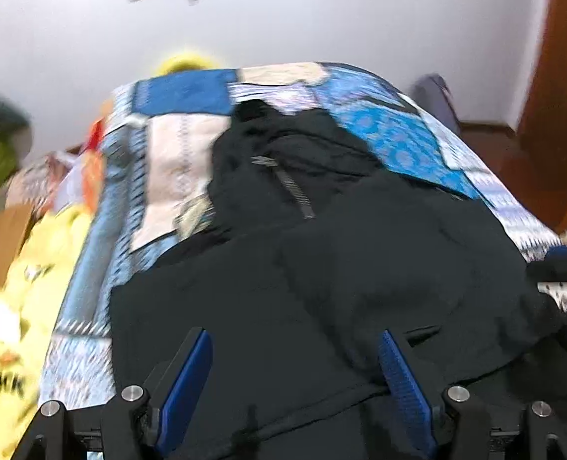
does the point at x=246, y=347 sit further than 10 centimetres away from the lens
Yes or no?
yes

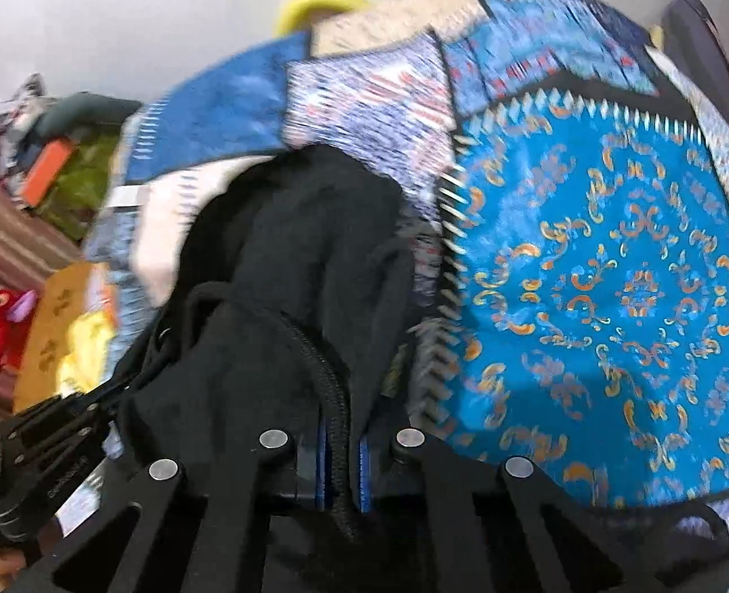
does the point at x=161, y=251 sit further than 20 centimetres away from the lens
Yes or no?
yes

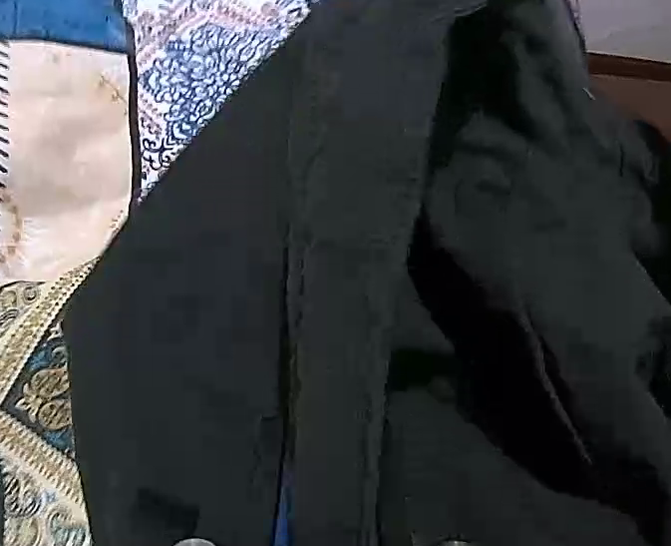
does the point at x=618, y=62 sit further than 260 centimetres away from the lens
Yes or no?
no

